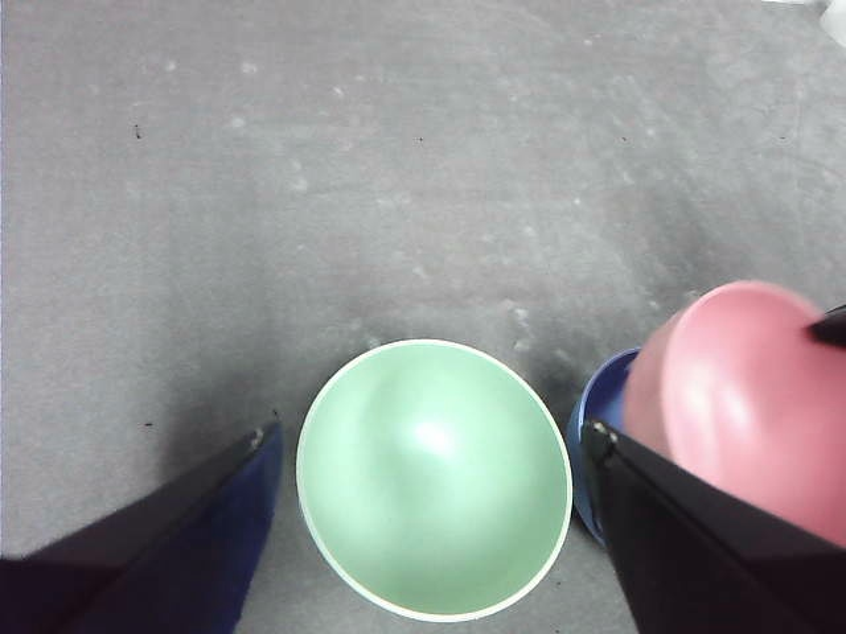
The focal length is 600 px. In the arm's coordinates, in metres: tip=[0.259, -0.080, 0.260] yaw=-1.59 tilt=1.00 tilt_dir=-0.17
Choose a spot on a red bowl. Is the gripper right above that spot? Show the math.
Red bowl: at (754, 403)
Spot straight below the gripper: (328, 628)
Error right in the picture ~ 0.223 m
Error up in the picture ~ 0.107 m
Picture right, in the arm's axes = (cos(yaw), sin(yaw)) = (cos(-1.59), sin(-1.59)) = (-0.019, -1.000)
Picture up, in the arm's axes = (-sin(yaw), cos(yaw)) = (1.000, -0.019)
Move = error right * picture right + error up * picture up = 0.223 * (-0.019, -1.000) + 0.107 * (1.000, -0.019) = (0.103, -0.225) m
Target = tip + move = (0.259, -0.080) + (0.103, -0.225) = (0.362, -0.305) m
Length of the move = sqrt(0.103**2 + (-0.225)**2) = 0.247 m
Lined up (within 0.02 m)? 0.247 >= 0.02, so no
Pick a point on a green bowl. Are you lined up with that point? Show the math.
Green bowl: at (435, 480)
Spot straight below the gripper: (328, 628)
Error right in the picture ~ 0.058 m
Error up in the picture ~ 0.084 m
Picture right, in the arm's axes = (cos(yaw), sin(yaw)) = (cos(-1.59), sin(-1.59)) = (-0.019, -1.000)
Picture up, in the arm's axes = (-sin(yaw), cos(yaw)) = (1.000, -0.019)
Move = error right * picture right + error up * picture up = 0.058 * (-0.019, -1.000) + 0.084 * (1.000, -0.019) = (0.083, -0.060) m
Target = tip + move = (0.259, -0.080) + (0.083, -0.060) = (0.342, -0.140) m
Length of the move = sqrt(0.083**2 + (-0.060)**2) = 0.102 m
Lined up (within 0.02 m)? 0.102 >= 0.02, so no
